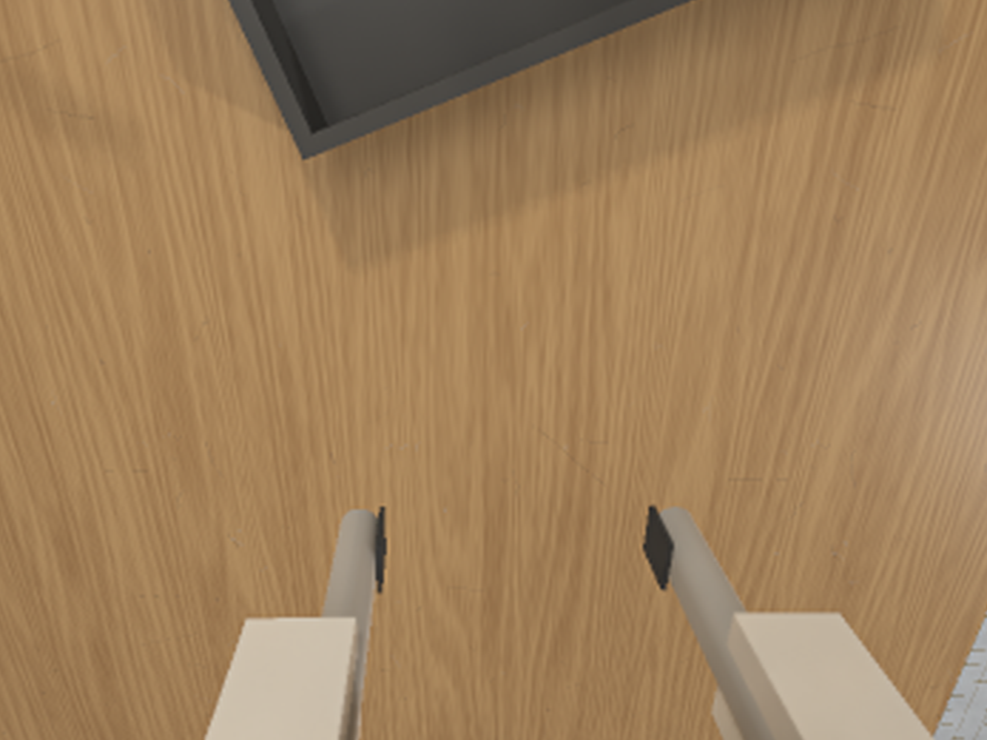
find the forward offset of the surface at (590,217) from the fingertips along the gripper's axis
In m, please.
0.09 metres
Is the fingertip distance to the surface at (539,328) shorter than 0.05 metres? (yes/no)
no
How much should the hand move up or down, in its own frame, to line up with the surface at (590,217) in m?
up 0.06 metres
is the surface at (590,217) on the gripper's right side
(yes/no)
yes
